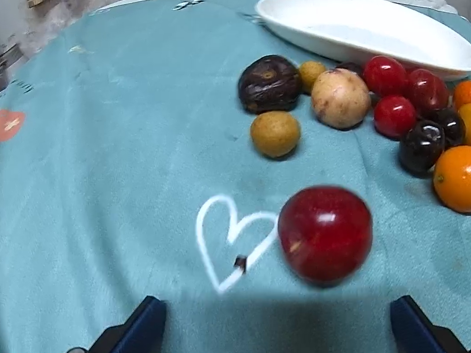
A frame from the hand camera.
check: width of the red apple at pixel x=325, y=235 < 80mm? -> Yes.
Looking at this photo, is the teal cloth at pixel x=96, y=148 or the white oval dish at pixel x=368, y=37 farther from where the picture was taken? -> The white oval dish.
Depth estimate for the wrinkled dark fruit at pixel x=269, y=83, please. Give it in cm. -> Roughly 16.3cm.
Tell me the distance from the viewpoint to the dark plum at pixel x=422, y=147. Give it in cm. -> Roughly 13.5cm.
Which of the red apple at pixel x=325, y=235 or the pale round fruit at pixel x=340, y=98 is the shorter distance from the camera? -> The red apple.
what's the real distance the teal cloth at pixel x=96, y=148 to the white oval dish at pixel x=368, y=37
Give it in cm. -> Roughly 28.7cm.
